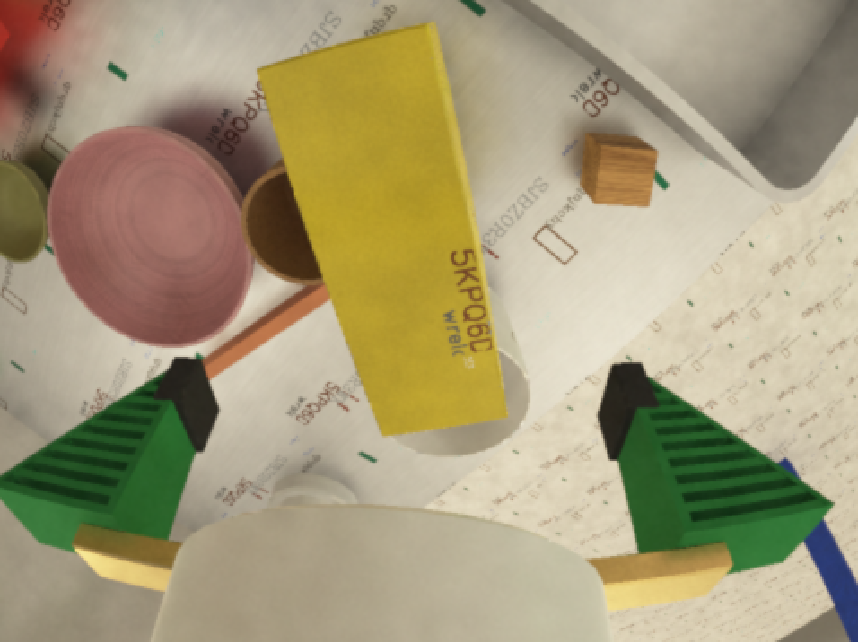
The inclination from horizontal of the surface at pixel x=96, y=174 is 49°.
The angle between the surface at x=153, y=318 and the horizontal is 62°.
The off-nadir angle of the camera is 33°.
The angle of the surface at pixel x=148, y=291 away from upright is 46°.
